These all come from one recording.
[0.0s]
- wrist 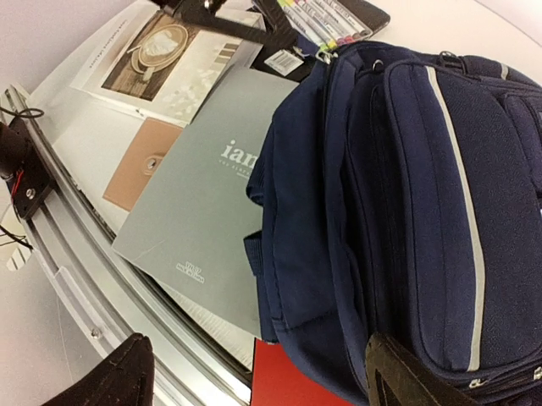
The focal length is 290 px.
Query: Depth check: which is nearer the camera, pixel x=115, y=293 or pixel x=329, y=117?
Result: pixel x=329, y=117
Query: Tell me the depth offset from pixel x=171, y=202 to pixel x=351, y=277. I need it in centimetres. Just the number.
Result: -9.8
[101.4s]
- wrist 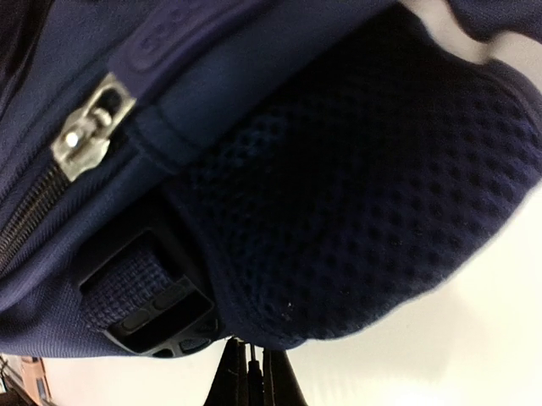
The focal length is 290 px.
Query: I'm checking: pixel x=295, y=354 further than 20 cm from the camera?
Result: no
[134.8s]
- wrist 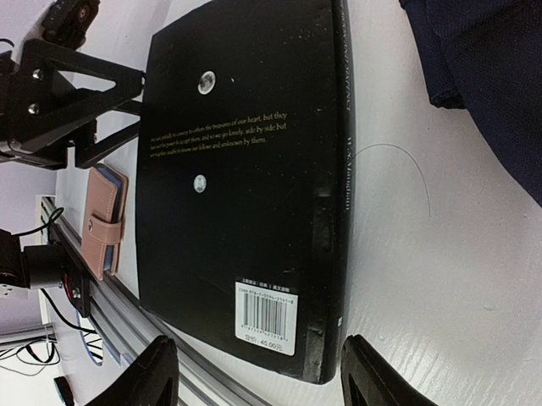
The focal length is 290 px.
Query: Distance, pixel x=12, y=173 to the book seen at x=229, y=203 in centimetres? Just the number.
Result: 53.3
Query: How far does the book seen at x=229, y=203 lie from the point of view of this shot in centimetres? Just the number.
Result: 14.5
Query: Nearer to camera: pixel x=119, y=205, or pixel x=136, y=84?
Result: pixel x=136, y=84
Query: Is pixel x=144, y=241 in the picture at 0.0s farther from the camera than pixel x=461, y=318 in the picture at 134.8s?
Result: yes
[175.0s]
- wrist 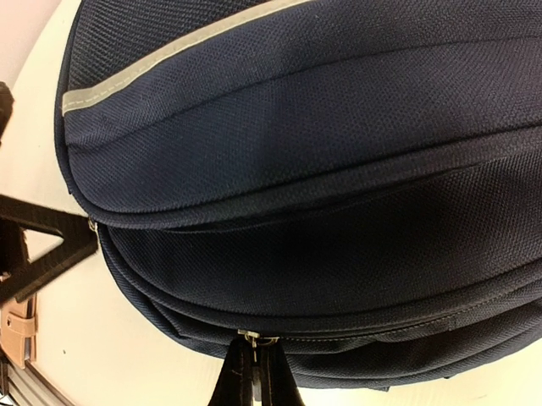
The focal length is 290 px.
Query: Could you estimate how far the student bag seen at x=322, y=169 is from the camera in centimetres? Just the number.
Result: 8.2
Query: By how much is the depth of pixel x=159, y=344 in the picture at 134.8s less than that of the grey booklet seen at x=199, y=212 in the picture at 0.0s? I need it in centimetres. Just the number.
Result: 15.4
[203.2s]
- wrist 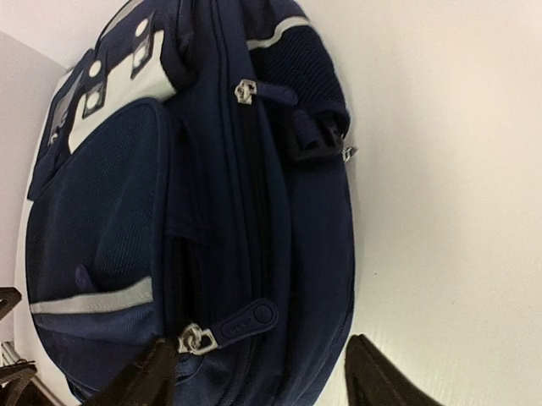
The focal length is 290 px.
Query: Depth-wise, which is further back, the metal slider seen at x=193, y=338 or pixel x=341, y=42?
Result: pixel x=341, y=42
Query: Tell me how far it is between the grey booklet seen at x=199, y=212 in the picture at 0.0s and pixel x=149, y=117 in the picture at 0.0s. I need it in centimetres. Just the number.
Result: 14.6
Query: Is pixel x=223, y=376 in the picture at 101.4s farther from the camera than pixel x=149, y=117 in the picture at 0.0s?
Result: no
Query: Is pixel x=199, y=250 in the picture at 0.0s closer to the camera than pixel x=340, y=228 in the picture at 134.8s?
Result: no
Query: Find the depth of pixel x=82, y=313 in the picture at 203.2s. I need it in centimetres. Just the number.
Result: 13.4
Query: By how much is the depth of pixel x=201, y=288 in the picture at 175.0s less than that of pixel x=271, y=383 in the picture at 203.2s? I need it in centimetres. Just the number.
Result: 3.3
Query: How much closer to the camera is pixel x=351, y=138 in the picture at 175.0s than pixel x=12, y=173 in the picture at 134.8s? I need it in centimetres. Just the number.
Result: 32.8
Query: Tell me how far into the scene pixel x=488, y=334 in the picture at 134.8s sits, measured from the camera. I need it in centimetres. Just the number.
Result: 8.9
